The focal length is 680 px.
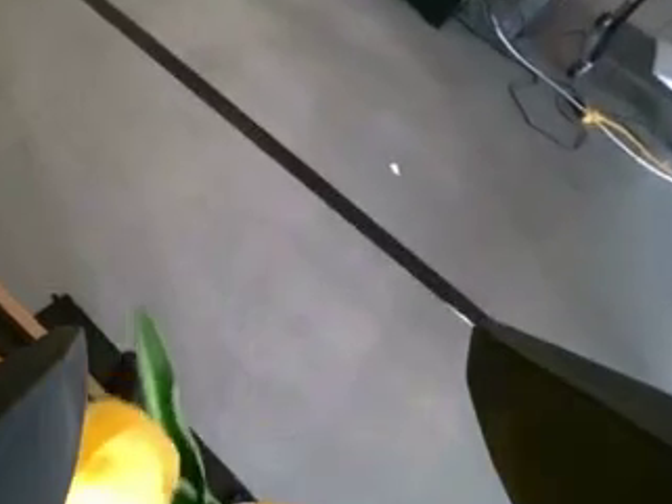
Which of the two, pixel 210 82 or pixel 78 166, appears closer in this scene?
pixel 78 166

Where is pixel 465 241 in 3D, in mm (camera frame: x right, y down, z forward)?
(363, -32, 2081)

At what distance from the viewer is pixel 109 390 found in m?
0.453

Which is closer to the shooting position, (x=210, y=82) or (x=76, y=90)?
(x=76, y=90)

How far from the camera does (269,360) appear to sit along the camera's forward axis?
1.539m

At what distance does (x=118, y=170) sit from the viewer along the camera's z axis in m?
1.631

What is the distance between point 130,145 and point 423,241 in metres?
0.860

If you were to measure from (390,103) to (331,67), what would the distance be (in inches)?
8.86

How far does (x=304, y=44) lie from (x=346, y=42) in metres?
0.181

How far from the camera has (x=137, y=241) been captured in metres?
1.543

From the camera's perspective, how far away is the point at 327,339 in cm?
164.8

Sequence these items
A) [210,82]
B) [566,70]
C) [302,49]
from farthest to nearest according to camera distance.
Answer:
1. [566,70]
2. [302,49]
3. [210,82]

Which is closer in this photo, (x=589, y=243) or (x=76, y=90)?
(x=76, y=90)

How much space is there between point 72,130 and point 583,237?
1627mm

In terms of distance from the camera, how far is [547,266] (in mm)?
2189

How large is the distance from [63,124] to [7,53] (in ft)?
0.910

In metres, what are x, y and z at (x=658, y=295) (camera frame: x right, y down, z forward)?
(0.987, 0.136, 2.356)

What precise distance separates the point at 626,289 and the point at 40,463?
2400 mm

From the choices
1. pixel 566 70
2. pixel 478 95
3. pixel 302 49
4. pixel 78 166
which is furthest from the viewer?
pixel 566 70

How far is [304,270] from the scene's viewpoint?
68.18 inches

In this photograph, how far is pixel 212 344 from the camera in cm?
149.3

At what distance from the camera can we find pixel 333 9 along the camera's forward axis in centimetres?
246.9

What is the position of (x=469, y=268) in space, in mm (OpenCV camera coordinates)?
(364, 46, 2026)
